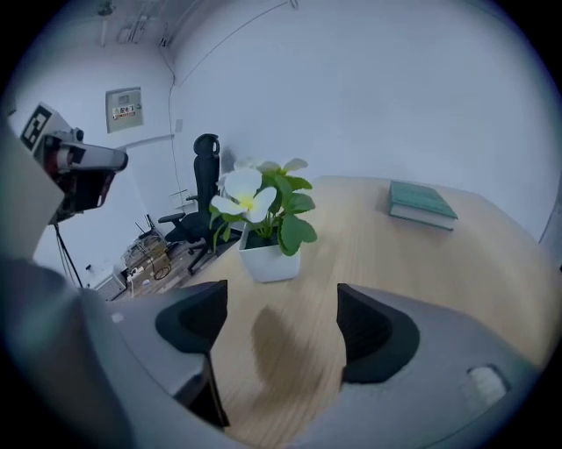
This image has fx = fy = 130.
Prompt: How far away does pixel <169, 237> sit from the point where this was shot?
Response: Somewhere near 0.96 m.

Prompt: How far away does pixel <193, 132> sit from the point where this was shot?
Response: Somewhere near 1.16 m.

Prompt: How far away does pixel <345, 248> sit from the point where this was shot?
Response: Somewhere near 0.20 m.

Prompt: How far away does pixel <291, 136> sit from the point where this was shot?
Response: Somewhere near 0.77 m.

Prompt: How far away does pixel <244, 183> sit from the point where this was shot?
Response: Somewhere near 0.12 m.

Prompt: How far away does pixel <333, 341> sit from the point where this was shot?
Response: Somewhere near 0.09 m.

